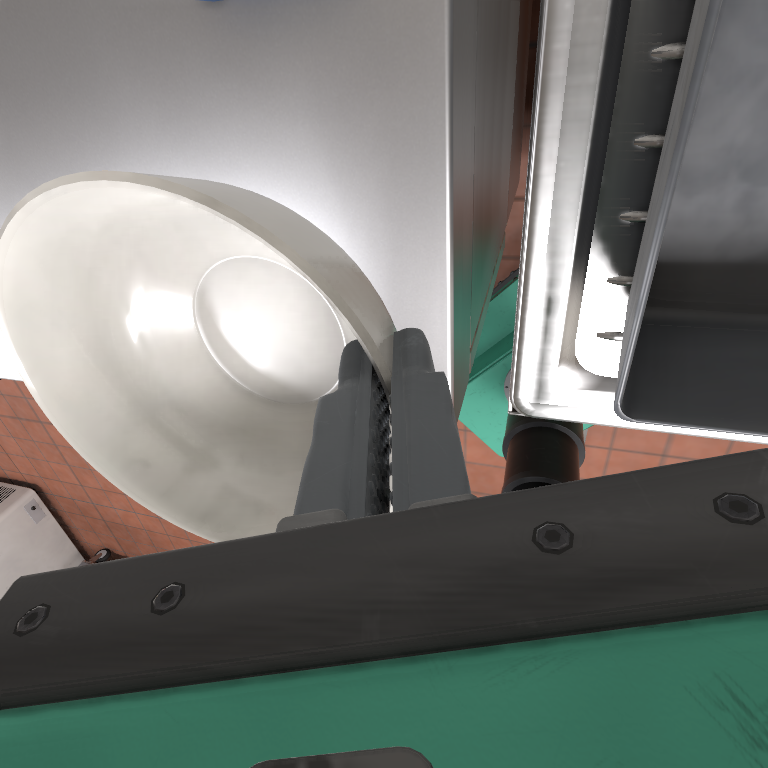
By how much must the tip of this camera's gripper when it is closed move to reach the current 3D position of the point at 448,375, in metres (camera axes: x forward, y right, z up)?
(0.247, 0.052, 0.000)

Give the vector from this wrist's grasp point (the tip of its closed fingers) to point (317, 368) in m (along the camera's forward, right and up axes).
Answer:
(0.046, -0.029, -0.001)

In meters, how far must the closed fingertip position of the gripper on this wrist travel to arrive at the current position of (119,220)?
0.101

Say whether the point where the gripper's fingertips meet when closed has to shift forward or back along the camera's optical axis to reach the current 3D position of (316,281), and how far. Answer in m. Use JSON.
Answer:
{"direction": "back", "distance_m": 0.039}

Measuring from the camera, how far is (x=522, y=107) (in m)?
0.900

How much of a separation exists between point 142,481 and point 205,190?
0.138 meters

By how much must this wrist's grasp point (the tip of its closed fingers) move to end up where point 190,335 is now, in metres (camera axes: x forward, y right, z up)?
(0.055, -0.086, 0.014)

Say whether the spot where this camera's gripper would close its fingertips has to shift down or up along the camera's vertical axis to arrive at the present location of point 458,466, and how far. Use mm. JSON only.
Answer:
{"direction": "down", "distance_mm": 23}

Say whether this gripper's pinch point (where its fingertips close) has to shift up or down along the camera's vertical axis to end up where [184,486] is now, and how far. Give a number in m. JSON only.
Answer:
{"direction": "down", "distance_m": 0.052}

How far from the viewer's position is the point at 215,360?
214 millimetres

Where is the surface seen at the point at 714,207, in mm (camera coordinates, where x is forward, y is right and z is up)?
(295, 204, 109)

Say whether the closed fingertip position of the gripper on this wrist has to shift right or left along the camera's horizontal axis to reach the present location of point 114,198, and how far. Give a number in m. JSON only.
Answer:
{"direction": "left", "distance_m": 0.080}

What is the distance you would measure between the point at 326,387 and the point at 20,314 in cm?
11.0

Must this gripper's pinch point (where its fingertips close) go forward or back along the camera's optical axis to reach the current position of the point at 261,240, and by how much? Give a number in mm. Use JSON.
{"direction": "back", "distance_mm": 40}

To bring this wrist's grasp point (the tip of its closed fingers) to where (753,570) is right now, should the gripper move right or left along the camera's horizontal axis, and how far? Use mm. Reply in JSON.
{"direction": "right", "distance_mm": 36}

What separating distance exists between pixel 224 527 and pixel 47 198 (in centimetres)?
13.6

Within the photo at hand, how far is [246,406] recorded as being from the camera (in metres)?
0.220

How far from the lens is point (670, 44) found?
0.263 meters

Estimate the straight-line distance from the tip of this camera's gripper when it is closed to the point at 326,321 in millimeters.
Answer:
43

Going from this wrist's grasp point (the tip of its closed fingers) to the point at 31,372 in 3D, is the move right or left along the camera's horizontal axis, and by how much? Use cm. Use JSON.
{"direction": "left", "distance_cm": 13.1}
